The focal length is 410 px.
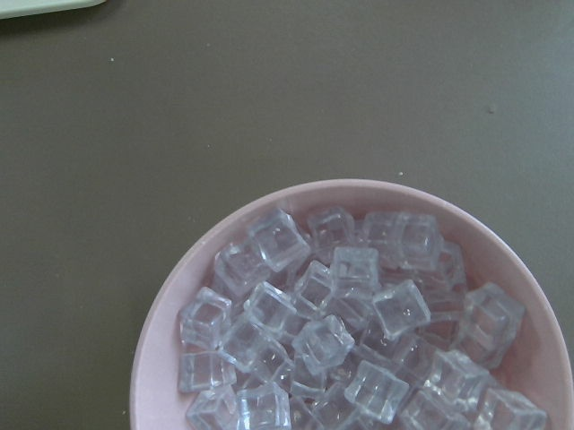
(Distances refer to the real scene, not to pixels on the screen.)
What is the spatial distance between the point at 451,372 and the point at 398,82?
19.6 centimetres

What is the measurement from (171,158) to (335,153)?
0.383 ft

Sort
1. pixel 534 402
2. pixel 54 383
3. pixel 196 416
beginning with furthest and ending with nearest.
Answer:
pixel 54 383 → pixel 196 416 → pixel 534 402

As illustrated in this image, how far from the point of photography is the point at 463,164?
293 millimetres

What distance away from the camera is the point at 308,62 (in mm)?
301

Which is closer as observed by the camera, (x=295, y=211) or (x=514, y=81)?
(x=295, y=211)

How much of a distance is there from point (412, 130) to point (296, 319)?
0.158 meters

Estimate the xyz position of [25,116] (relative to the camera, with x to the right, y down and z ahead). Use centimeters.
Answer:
(-19.0, -7.1, 29.8)

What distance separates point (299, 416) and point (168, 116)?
217mm

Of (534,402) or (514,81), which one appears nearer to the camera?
(534,402)

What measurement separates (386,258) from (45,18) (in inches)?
11.76

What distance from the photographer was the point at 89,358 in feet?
0.925

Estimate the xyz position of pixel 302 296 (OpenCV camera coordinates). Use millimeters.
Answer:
(8, 46, 233)

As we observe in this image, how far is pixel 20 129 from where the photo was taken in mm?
298

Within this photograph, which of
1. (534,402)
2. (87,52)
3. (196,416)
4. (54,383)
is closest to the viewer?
(534,402)

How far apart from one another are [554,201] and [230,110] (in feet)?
0.781

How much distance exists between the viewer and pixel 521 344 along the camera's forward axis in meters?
0.209

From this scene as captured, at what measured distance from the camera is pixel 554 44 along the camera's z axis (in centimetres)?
30.1

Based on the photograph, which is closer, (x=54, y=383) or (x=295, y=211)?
(x=295, y=211)

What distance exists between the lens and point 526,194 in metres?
0.291

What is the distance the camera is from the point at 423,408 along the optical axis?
8.67 inches

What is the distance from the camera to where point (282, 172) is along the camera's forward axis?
0.962ft

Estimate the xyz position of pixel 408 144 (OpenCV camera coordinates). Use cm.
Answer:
(8.5, -4.9, 29.5)
